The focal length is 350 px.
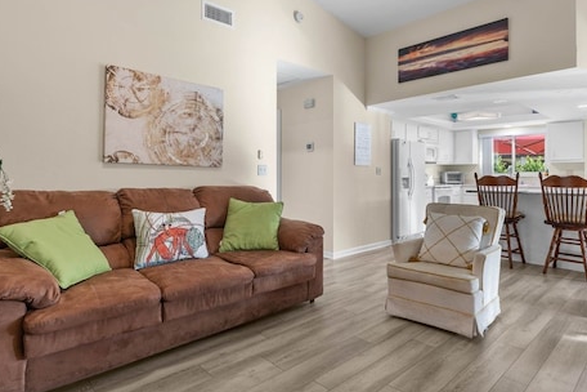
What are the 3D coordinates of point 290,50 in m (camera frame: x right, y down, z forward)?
(-0.02, -1.67, 4.03)

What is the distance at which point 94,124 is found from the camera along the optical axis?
2827 mm

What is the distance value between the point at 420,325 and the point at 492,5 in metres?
3.37

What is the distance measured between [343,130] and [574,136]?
4550mm

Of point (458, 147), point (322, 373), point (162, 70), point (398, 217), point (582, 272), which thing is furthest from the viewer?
point (458, 147)

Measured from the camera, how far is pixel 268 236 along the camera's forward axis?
9.73 feet

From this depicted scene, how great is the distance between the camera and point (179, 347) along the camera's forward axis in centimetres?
239

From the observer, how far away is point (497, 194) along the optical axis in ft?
13.4

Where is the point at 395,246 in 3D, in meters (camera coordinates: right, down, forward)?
(0.83, 0.40, 2.79)

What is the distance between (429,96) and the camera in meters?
4.22

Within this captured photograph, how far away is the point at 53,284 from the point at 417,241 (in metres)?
2.42

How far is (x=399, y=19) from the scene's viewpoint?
4345 mm

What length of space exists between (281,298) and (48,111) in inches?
84.2

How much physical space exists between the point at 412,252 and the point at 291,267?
3.25 ft

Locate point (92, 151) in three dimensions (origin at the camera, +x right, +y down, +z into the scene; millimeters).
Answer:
(-1516, -343, 2828)

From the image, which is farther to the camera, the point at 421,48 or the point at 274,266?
the point at 421,48

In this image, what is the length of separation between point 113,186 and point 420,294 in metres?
2.49

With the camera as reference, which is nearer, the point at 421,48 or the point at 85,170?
the point at 85,170

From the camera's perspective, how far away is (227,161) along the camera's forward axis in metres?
3.59

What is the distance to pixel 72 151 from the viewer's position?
2738 mm

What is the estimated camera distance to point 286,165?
5165 millimetres

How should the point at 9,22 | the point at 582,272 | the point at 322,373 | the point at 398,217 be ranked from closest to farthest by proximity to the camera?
the point at 322,373
the point at 9,22
the point at 582,272
the point at 398,217
